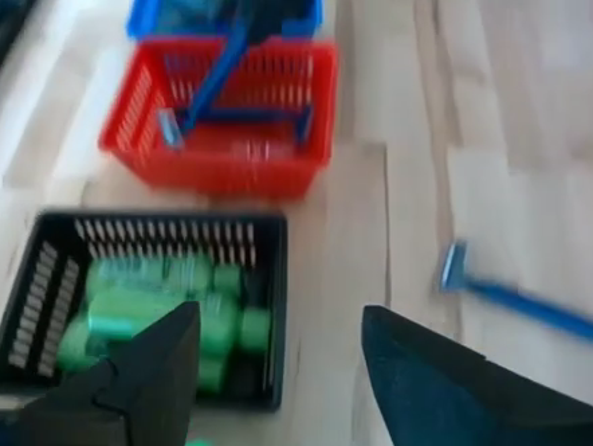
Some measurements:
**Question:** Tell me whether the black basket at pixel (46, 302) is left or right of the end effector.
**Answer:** left

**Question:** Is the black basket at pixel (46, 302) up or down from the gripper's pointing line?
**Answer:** down

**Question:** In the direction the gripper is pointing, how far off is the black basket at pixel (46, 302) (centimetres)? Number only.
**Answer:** 14.4

